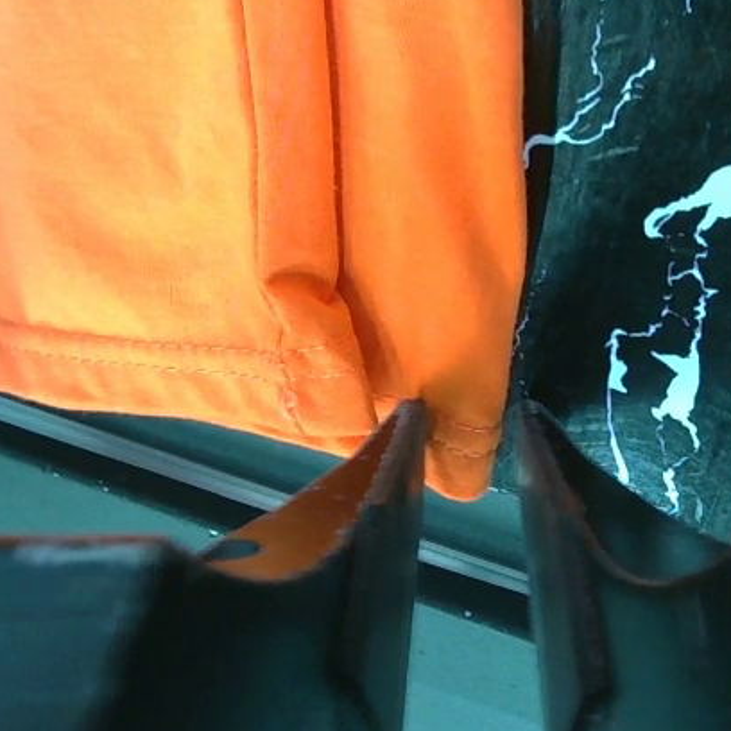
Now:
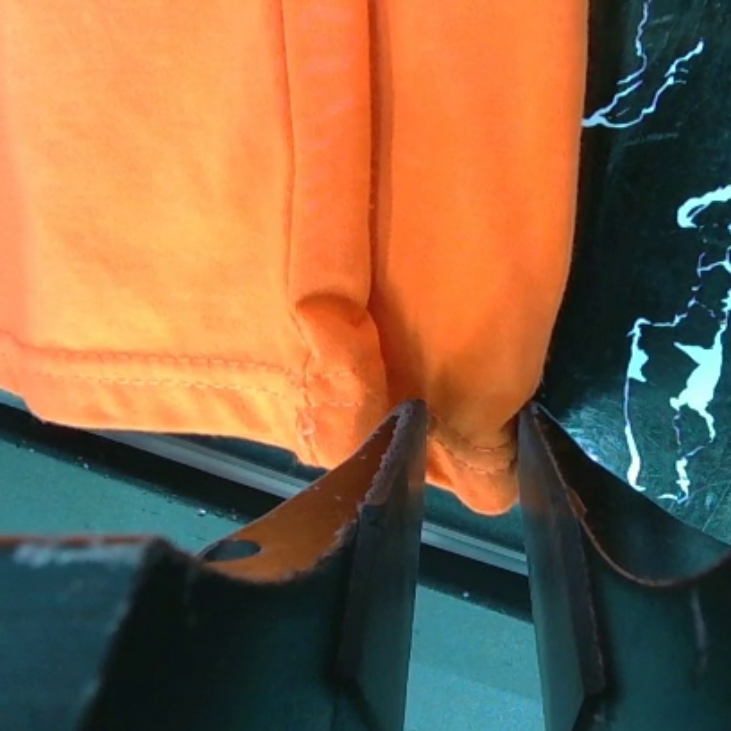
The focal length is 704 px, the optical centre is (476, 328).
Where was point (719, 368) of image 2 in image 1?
[697, 376]
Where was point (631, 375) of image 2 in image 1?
[612, 386]
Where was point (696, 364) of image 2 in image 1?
[674, 373]
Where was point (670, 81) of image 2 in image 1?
[627, 97]
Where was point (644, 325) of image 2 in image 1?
[620, 335]
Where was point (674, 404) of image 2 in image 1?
[656, 414]
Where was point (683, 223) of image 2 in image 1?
[650, 233]
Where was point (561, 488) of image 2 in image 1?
on the gripper
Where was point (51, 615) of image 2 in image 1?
on the gripper
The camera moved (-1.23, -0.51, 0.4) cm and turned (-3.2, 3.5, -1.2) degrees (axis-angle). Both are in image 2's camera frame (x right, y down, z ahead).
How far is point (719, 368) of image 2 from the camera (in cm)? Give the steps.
Same point in image 1: (697, 376)
Lens distortion: small
Corrected for the turn = (697, 376) rotated by (3.2, -3.5, 1.2) degrees = (649, 340)
Disparity in x = 649 - 719 = -70 px
Pixels from centre = 649 - 476 = 173 px
Depth = (focal length * move right - pixels from centre * move ahead) / disparity = (704 * (-1.23) - 173 * 0.4) / (-70) = (-865.92 - 69.2) / (-70) = -935.12 / (-70) = 13.4 cm
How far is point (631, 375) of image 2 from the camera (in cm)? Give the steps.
Same point in image 1: (612, 386)
Lens distortion: small
Corrected for the turn = (612, 386) rotated by (3.2, -3.5, 1.2) degrees = (567, 349)
Disparity in x = 567 - 631 = -64 px
Pixels from centre = 567 - 476 = 91 px
Depth = (focal length * move right - pixels from centre * move ahead) / disparity = (704 * (-1.23) - 91 * 0.4) / (-64) = (-865.92 - 36.4) / (-64) = -902.32 / (-64) = 14.1 cm
